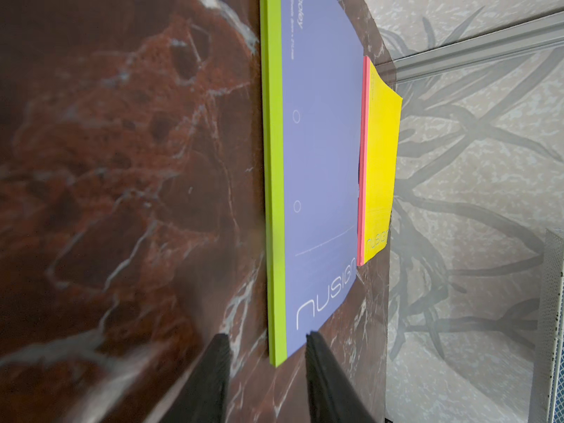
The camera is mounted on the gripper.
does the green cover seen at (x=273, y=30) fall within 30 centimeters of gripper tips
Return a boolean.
true
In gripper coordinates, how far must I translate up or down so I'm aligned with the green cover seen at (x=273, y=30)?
11.0 centimeters up
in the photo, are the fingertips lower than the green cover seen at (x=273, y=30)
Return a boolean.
true
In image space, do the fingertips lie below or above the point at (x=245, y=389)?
above
